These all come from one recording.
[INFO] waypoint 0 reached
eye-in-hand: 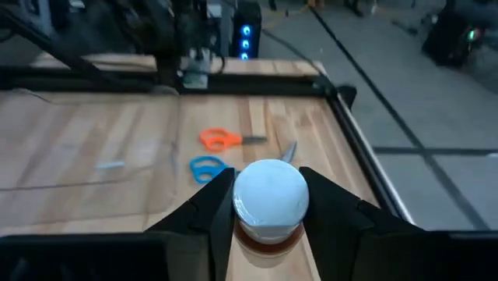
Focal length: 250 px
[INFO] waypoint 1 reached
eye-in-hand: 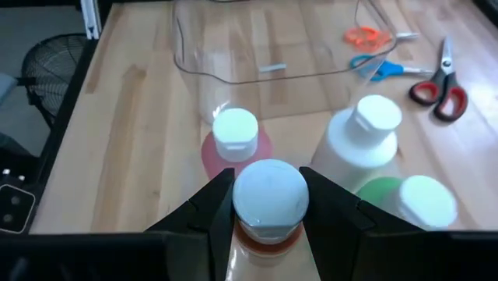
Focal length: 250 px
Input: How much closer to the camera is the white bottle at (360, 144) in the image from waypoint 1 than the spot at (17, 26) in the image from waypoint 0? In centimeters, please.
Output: 28.8 cm
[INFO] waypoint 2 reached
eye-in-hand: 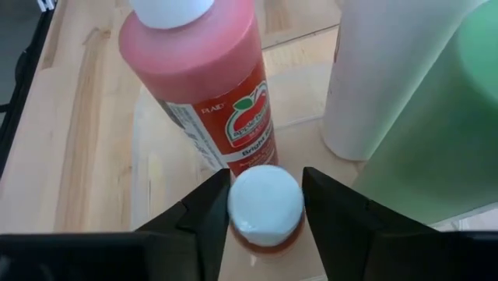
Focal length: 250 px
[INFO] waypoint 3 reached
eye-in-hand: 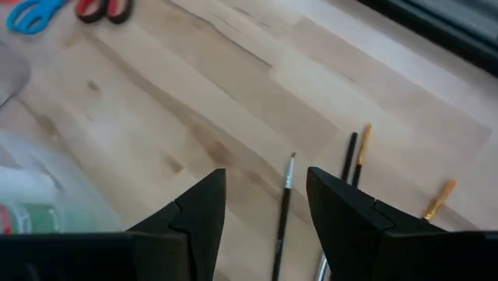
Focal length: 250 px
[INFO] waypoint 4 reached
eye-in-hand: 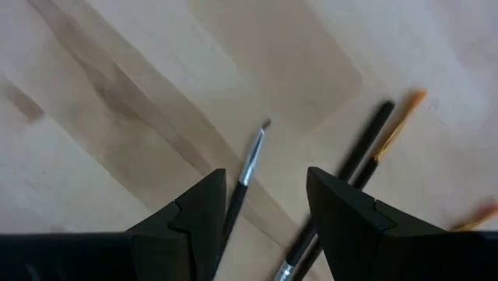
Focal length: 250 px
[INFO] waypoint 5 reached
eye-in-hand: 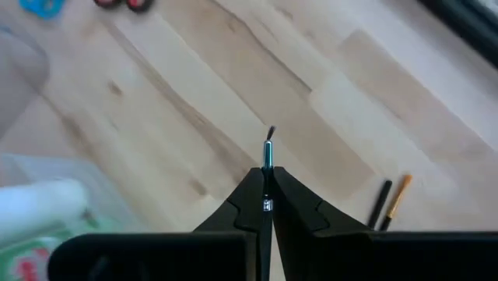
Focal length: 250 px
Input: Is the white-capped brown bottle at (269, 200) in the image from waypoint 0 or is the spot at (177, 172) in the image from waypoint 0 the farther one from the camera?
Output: The spot at (177, 172) in the image from waypoint 0
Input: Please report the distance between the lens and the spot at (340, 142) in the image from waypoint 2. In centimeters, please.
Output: 18.0 cm
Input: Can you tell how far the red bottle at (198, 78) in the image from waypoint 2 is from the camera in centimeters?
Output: 8.0 cm
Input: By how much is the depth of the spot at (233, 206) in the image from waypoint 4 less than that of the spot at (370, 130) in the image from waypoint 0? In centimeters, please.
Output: 178.9 cm
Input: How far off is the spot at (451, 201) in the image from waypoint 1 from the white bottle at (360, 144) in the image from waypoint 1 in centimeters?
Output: 5.8 cm
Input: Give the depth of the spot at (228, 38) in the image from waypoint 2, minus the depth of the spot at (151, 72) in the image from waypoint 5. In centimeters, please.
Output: -19.6 cm
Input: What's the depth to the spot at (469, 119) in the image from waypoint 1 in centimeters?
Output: 35.6 cm
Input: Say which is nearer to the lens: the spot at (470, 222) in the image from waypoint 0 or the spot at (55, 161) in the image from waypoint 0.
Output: The spot at (55, 161) in the image from waypoint 0
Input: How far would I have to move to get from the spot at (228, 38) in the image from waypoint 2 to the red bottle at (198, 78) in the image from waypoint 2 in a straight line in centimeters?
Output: 1.5 cm
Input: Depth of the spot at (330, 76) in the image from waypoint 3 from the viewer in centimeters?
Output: 27.1 cm
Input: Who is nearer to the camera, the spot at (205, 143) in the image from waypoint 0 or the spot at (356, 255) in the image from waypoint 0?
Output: The spot at (356, 255) in the image from waypoint 0
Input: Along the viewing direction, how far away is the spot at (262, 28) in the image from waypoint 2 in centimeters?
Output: 28.1 cm
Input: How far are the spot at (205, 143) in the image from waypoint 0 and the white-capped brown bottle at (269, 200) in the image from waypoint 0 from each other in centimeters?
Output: 38.0 cm
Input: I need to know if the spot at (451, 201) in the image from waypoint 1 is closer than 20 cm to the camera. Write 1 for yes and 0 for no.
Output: 1
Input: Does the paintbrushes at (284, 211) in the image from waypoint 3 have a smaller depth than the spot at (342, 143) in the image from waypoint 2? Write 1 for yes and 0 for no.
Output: 0
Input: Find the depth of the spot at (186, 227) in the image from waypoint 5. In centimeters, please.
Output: 26.0 cm
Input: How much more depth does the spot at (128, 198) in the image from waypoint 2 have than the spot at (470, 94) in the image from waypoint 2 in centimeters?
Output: 14.9 cm
